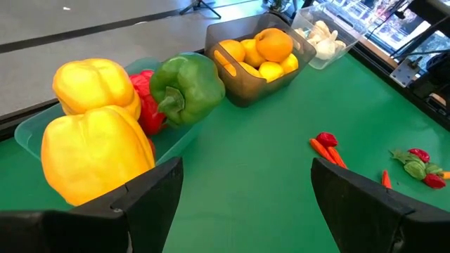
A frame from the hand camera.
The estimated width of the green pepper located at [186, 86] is 7.4 cm.
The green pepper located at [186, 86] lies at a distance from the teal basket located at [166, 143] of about 12.2 cm.
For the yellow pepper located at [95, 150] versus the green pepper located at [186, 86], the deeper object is the green pepper.
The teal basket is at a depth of 32.3 cm.
